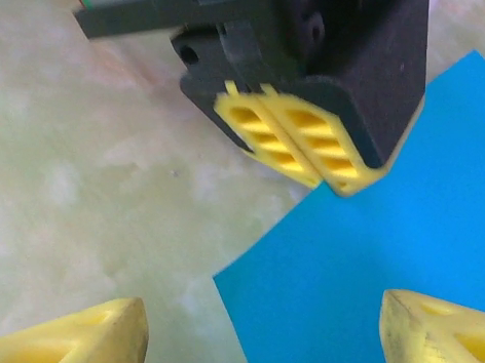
### The blue paper sheet at x=477, y=197 left of the gripper?
no

### Quick check: fingertips to the blue paper sheet at x=477, y=197, along the approach axis, how far in cm? Digits only.
9.2

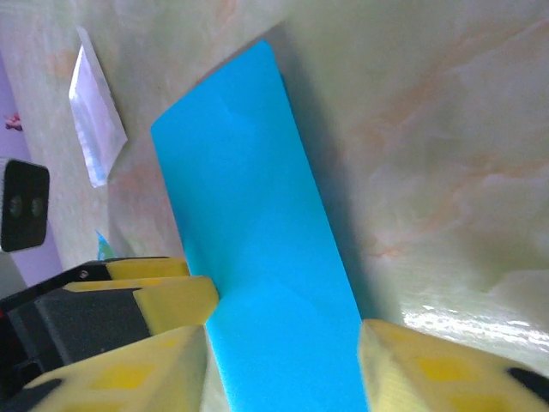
### Quick check: fingertips to the blue paper at x=283, y=326, along the approach axis, how far in cm? Digits only.
3.9

